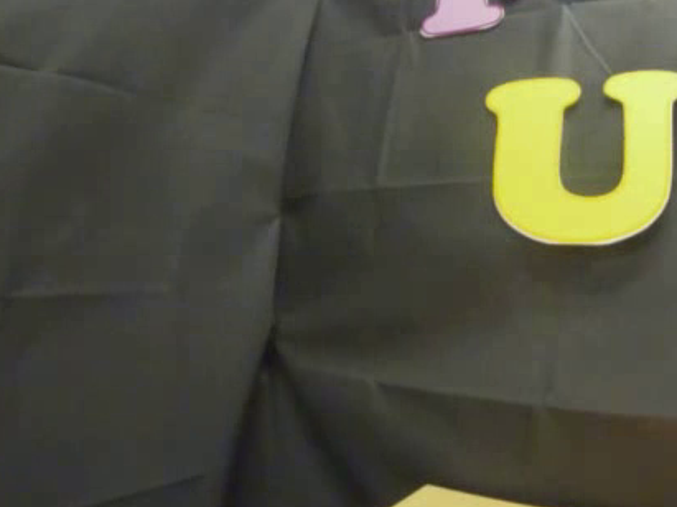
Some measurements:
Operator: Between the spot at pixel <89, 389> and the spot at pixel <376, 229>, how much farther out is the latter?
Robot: 17.8 centimetres.
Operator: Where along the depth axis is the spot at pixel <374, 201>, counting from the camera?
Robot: 104.3 centimetres.
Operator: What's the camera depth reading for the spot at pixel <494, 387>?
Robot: 81.3 centimetres.
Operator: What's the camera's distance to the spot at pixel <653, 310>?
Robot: 65.0 centimetres.
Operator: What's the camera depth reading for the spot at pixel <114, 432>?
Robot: 87.0 centimetres.
